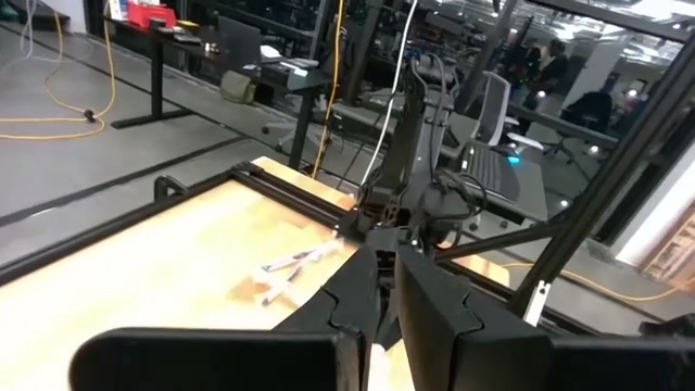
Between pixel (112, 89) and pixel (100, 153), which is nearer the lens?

It looks like pixel (100, 153) is nearer.

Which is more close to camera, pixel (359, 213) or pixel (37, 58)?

Pixel (359, 213) is closer to the camera.

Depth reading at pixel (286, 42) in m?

Pixel (286, 42) sits about 3.74 metres away.

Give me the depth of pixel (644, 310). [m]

Somewhere near 2.56 metres.

